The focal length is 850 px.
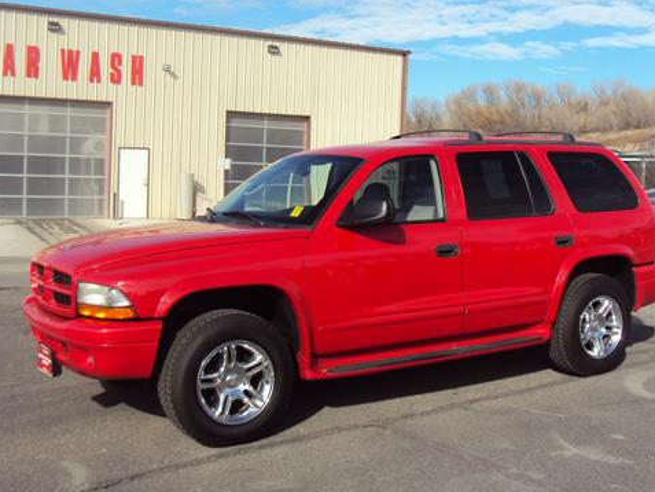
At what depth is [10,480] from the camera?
445cm

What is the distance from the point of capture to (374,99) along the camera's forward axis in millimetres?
29944

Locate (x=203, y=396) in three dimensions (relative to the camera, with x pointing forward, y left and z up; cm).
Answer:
(496, 72, -87)

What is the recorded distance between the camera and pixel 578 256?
636cm

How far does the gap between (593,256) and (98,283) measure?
3.73m

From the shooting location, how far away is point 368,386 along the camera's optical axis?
6.17 m

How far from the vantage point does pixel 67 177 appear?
2544 centimetres

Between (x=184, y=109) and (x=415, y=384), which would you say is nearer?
(x=415, y=384)

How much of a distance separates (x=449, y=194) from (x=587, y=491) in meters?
2.32

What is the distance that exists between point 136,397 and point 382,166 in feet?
7.55

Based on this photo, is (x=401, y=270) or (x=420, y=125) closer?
(x=401, y=270)

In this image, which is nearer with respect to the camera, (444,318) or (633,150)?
(444,318)

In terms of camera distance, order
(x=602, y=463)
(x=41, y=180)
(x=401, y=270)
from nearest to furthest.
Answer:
(x=602, y=463), (x=401, y=270), (x=41, y=180)

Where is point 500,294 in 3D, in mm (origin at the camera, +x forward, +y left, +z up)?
(5956, -1229, -346)

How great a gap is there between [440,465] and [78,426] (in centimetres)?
226

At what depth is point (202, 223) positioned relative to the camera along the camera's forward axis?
5855 mm

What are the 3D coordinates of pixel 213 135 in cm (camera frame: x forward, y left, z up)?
(2732, 365, 355)

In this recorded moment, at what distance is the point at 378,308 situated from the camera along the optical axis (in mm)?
5435

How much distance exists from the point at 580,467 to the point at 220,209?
3.10 m

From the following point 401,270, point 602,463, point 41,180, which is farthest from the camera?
point 41,180

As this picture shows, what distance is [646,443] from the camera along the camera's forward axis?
4923 mm

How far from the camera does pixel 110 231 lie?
19.4 feet

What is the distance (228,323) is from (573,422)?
2.27 m
